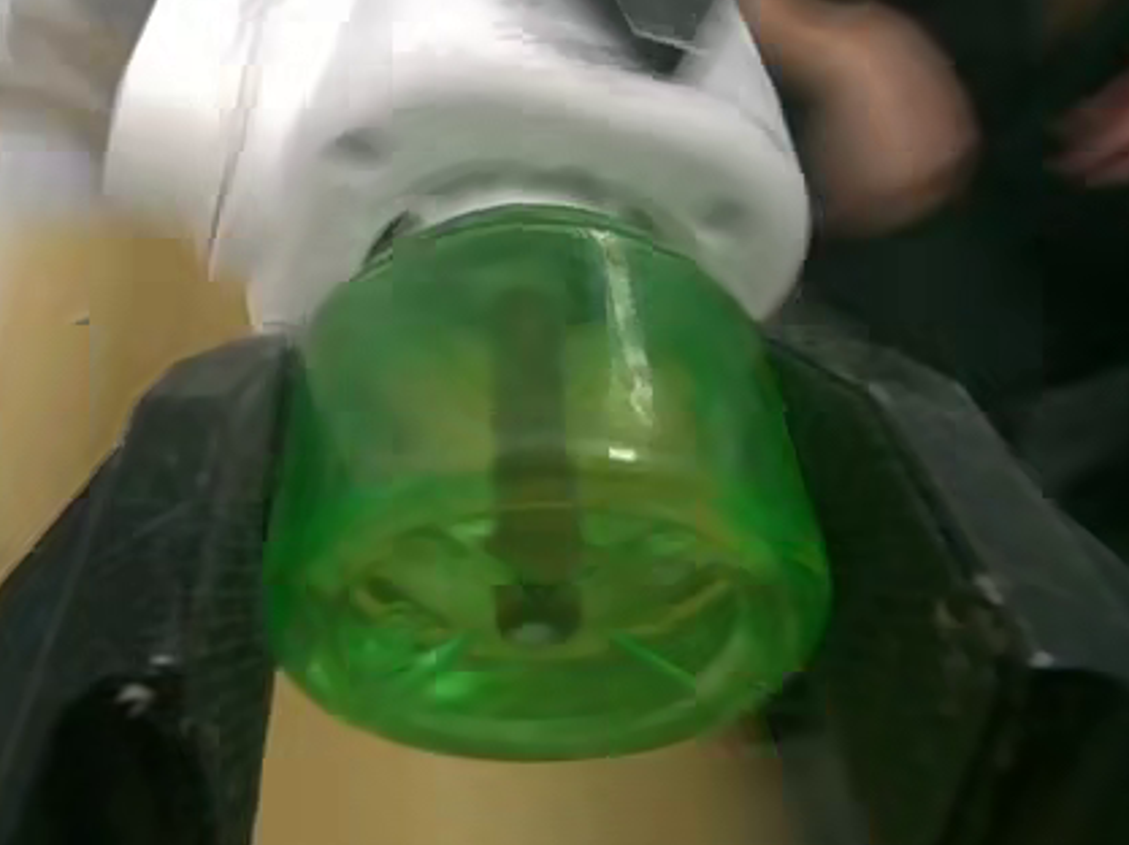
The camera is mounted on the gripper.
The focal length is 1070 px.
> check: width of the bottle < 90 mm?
Yes.
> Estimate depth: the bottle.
74 mm.
